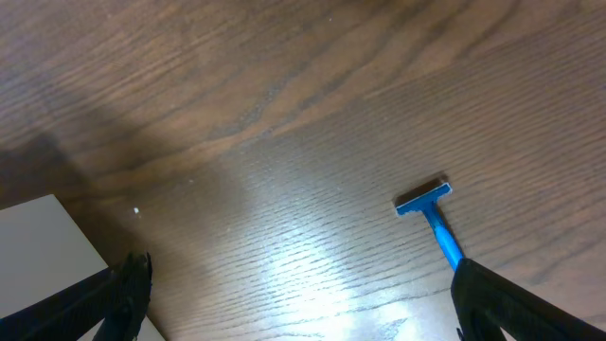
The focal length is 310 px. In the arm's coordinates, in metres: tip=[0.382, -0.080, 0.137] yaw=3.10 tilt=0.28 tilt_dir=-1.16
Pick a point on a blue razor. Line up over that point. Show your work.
Blue razor: pixel (419, 200)
Going straight down, the gripper lands at: (324, 180)
Error right in the picture ~ 0.072 m
Error up in the picture ~ -0.012 m
Picture right, in the arm's axes = (cos(yaw), sin(yaw)) = (cos(3.10), sin(3.10)) = (-0.999, 0.042)
Picture up, in the arm's axes = (-sin(yaw), cos(yaw)) = (-0.042, -0.999)
Move = error right * picture right + error up * picture up = 0.072 * (-0.999, 0.042) + (-0.012) * (-0.042, -0.999) = (-0.071, 0.015) m
New position = tip + move = (0.382, -0.080) + (-0.071, 0.015) = (0.311, -0.065) m
Distance to move = sqrt((-0.071)**2 + 0.015**2) = 0.073 m
Lined up before the move (within 0.02 m)? 0.073 >= 0.02, so no
